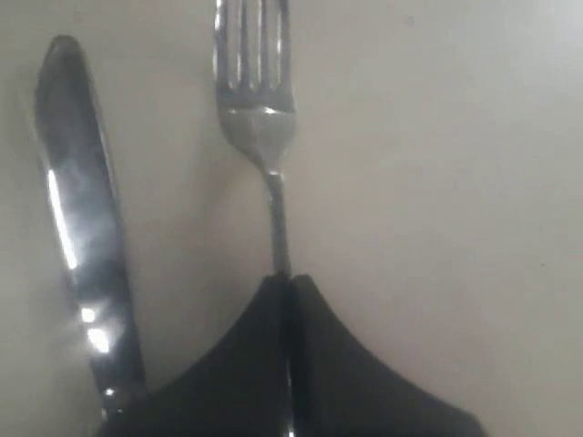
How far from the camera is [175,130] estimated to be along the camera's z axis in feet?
0.516

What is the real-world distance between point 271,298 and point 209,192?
0.065 meters

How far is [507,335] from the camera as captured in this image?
0.539ft

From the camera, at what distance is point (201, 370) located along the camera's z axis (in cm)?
7.0

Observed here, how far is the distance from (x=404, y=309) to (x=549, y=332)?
2.38 inches

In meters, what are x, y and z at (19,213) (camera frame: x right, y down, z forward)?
(-0.082, 0.004, 0.138)

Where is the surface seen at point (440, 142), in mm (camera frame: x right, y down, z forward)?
(58, -22, 172)

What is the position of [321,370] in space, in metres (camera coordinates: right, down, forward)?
(0.005, 0.027, 0.072)

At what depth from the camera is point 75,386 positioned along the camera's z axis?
0.133m

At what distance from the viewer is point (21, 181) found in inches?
5.50

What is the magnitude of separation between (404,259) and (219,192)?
0.069 metres

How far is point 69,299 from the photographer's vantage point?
13.9 cm

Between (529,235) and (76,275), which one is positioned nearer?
(76,275)

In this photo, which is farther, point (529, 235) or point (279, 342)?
point (529, 235)

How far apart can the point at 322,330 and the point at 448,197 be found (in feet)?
0.331

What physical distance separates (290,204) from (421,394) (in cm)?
9.8

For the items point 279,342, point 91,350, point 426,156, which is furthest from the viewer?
point 426,156

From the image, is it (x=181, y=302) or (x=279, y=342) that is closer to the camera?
(x=279, y=342)

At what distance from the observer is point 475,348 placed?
6.30 inches

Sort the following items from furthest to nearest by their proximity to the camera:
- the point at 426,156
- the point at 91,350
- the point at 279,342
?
the point at 426,156 > the point at 91,350 > the point at 279,342

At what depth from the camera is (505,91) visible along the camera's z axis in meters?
0.187

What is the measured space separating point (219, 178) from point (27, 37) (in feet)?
0.239

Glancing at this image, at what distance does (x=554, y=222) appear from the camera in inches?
7.03
